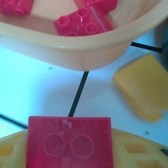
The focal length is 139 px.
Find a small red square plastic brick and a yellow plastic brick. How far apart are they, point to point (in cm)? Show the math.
Small red square plastic brick: at (69, 142), depth ~ 6.5 cm
Yellow plastic brick: at (143, 85), depth ~ 9.6 cm
Gap in the image plane ~ 5.9 cm
Depth gap = 9.6 - 6.5 = 3.1 cm
Distance = sqrt(gap in the image plane**2 + depth gap**2) = sqrt(5.9**2 + 3.1**2) = 6.7 cm
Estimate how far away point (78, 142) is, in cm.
6.5
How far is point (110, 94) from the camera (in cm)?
11.2
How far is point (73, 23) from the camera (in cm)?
10.7
